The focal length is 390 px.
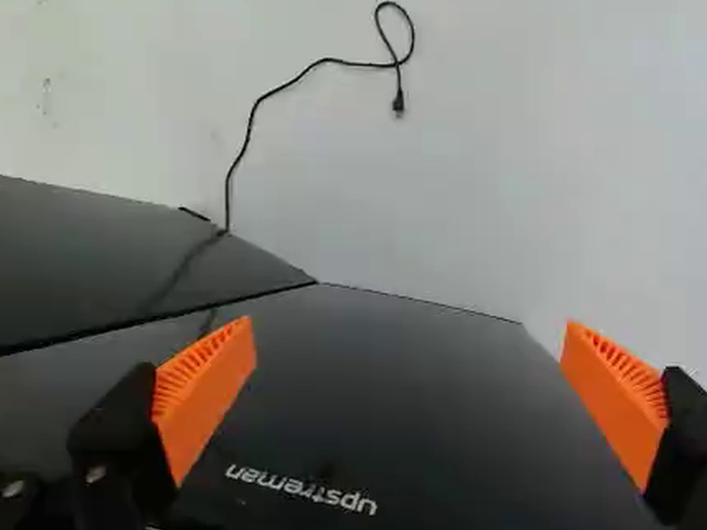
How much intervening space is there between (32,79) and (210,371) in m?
1.427

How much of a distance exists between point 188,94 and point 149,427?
112.3 cm

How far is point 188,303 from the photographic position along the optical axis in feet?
1.650

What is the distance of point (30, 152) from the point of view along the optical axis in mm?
1183

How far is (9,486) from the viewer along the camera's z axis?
113 mm

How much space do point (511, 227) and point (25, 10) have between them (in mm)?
1466

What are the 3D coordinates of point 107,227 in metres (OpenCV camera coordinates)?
(-0.361, -0.057, 0.641)

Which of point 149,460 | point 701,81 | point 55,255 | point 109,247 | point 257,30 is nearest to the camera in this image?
point 149,460

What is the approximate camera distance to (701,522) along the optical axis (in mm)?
85

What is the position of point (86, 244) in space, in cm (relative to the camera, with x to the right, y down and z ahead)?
(-32.8, -2.8, 53.9)

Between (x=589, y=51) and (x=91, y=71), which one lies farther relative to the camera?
(x=91, y=71)

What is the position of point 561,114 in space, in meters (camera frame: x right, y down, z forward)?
(0.485, -0.354, 0.849)

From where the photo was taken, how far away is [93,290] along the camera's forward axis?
0.430m

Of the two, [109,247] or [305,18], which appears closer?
[109,247]

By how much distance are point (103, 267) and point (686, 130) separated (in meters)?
1.121

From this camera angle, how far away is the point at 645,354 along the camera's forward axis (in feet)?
2.700

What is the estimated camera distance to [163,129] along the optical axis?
1085mm

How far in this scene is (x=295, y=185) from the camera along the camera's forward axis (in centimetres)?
100.5

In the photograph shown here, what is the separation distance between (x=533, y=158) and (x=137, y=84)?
103.8 centimetres

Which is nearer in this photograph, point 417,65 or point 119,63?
point 417,65

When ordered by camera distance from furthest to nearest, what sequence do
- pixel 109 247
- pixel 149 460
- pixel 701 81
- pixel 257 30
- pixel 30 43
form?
pixel 30 43
pixel 257 30
pixel 701 81
pixel 109 247
pixel 149 460

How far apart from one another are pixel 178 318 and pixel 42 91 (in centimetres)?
111.6

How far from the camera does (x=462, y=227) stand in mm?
912
